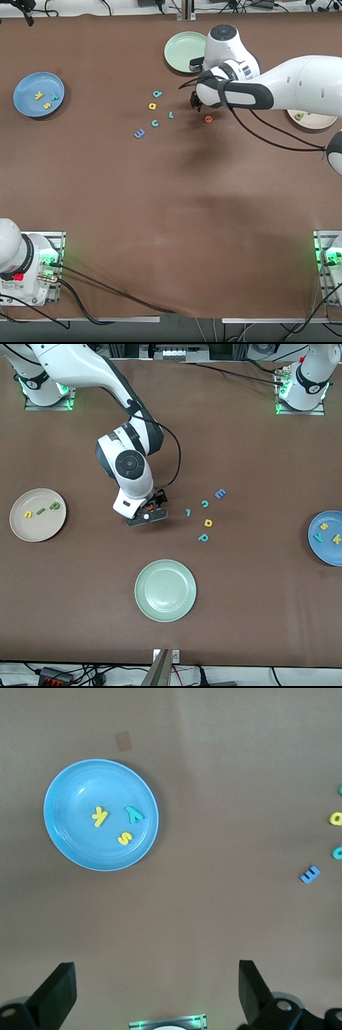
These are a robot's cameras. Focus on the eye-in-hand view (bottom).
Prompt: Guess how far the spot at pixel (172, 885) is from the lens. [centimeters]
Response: Looks like 56.0 centimetres.

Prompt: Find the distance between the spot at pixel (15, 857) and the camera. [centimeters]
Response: The camera is 52.8 centimetres from the spot at pixel (15, 857).

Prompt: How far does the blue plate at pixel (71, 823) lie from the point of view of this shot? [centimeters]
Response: Depth: 50.0 centimetres.

